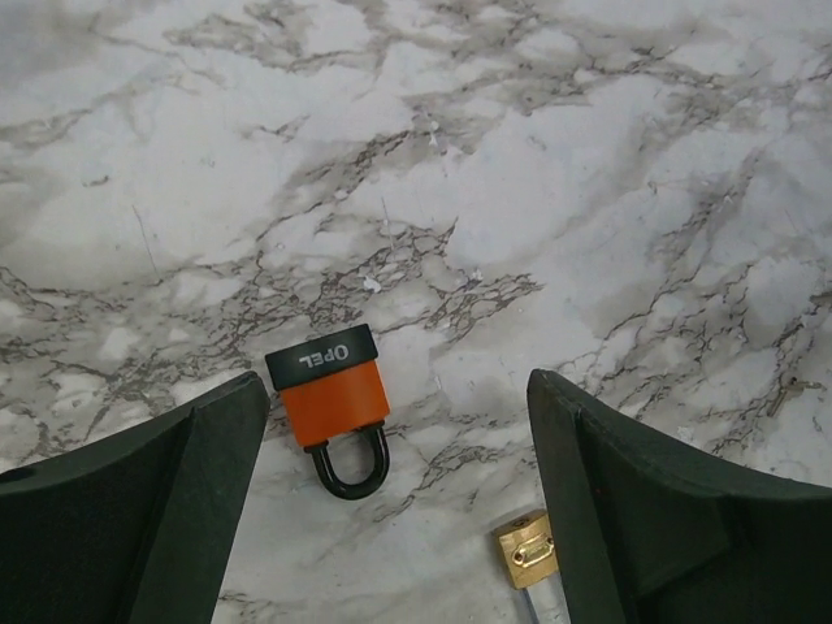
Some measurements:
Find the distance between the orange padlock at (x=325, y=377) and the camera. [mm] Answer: 211 mm.
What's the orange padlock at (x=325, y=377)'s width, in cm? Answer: 4.0 cm.
